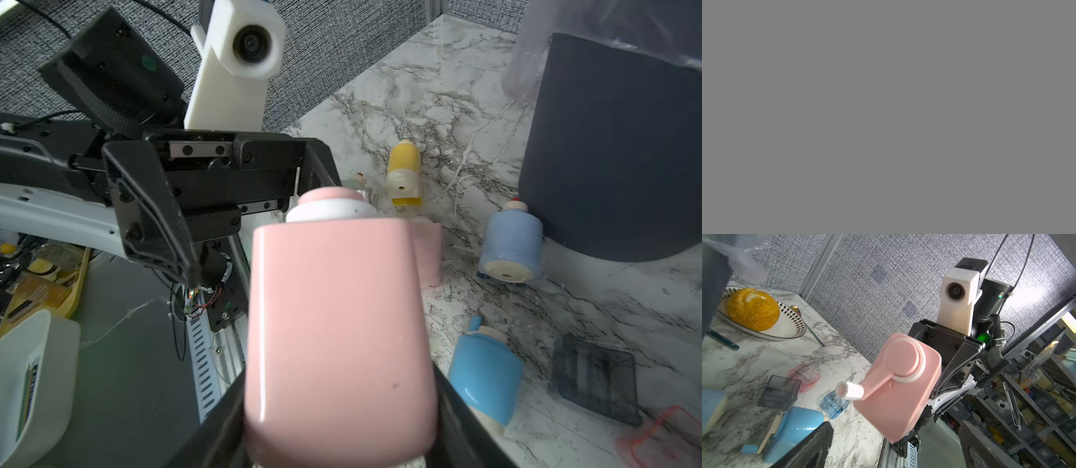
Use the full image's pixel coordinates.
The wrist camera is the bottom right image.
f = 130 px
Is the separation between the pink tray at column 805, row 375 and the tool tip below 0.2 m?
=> Nope
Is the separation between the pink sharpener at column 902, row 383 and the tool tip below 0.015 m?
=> Nope
